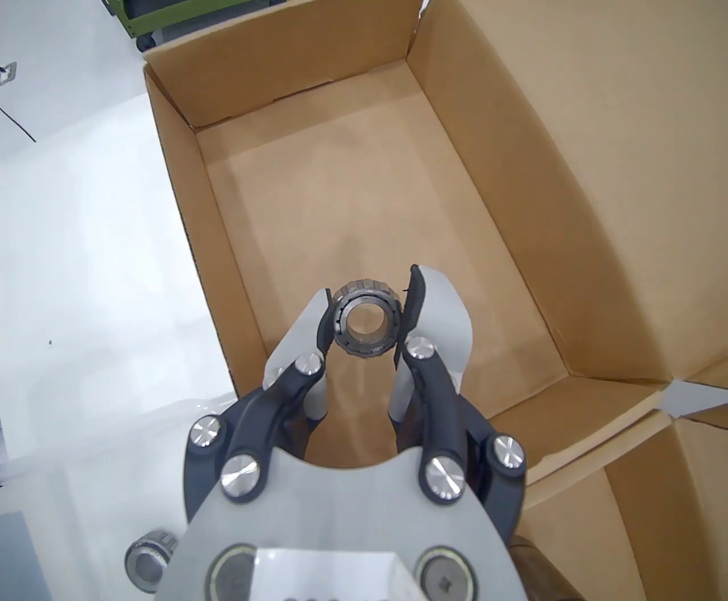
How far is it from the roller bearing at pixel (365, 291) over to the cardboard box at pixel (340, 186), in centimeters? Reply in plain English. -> A string stretched from the roller bearing at pixel (365, 291) to the cardboard box at pixel (340, 186) would measure 13 cm.
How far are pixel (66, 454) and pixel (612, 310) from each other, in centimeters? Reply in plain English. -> The actual distance between pixel (66, 454) and pixel (612, 310) is close to 39 cm.
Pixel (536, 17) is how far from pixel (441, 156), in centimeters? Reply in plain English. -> Taking depth into account, pixel (441, 156) and pixel (536, 17) are 10 cm apart.
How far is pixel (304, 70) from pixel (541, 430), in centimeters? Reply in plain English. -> Pixel (541, 430) lies at a distance from pixel (304, 70) of about 30 cm.
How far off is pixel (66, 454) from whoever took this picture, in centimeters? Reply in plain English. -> By my estimate, pixel (66, 454) is 19 cm from the camera.
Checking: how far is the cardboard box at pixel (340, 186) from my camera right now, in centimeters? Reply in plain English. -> The range from the camera to the cardboard box at pixel (340, 186) is 21 cm.
